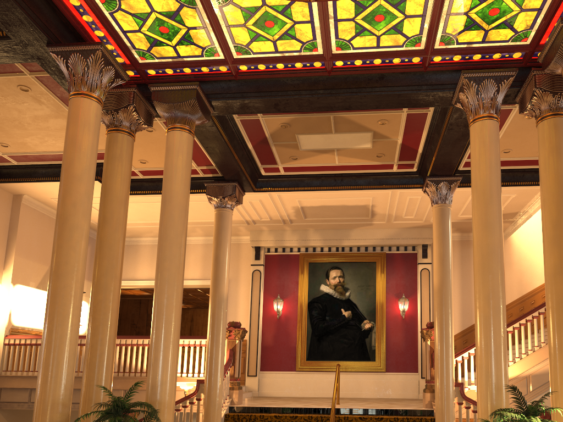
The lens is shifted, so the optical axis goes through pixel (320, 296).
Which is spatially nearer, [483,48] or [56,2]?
[56,2]

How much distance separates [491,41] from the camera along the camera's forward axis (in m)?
5.73

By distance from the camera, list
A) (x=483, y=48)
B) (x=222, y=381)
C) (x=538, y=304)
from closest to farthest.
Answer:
1. (x=483, y=48)
2. (x=222, y=381)
3. (x=538, y=304)

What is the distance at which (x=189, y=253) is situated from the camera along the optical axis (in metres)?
14.8

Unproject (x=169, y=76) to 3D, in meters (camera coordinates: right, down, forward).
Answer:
(-2.07, -2.97, 6.47)

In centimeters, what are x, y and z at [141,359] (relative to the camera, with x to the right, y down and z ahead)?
(-617, 222, 1668)

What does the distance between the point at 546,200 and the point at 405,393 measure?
27.8 ft

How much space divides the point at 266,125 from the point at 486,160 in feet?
12.1

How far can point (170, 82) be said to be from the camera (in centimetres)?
654

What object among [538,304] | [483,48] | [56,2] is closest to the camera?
[56,2]

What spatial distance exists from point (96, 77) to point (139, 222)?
8245mm

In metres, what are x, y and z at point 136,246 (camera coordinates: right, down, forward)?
(-5.75, -1.55, 14.95)

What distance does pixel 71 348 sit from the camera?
16.8 feet

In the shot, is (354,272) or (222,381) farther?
(354,272)

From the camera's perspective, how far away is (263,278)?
14176 millimetres

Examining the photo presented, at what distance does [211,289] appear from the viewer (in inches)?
361

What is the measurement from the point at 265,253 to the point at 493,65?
9.15 meters

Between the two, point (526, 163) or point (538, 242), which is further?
point (538, 242)

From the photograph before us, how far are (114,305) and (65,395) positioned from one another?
1.36 meters

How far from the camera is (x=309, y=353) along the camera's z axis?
13690 millimetres

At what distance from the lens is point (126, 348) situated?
55.1ft

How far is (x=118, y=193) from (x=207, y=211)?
6.28 metres

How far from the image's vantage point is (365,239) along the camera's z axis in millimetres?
13709
